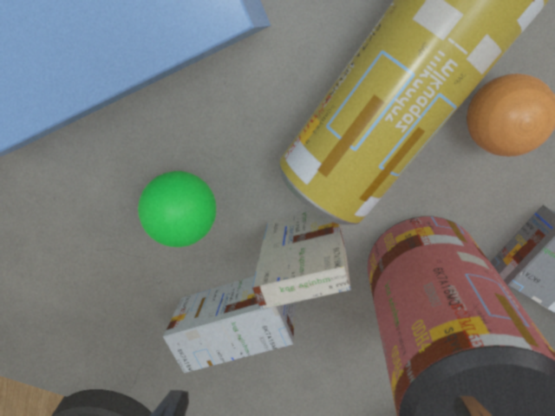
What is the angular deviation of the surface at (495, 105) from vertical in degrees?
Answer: roughly 40°
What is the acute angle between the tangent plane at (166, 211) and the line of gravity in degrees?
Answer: roughly 70°
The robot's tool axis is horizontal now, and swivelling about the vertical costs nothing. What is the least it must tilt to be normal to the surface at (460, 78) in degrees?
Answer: roughly 62°
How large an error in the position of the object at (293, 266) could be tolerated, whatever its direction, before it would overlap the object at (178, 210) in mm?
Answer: roughly 29 millimeters
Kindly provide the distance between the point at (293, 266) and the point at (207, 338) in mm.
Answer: roughly 83 millimeters
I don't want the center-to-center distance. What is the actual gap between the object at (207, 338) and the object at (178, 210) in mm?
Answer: roughly 43 millimeters
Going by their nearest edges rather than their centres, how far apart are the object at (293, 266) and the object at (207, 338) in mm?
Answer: roughly 20 millimeters
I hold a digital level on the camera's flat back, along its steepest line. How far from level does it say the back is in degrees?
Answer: roughly 23°
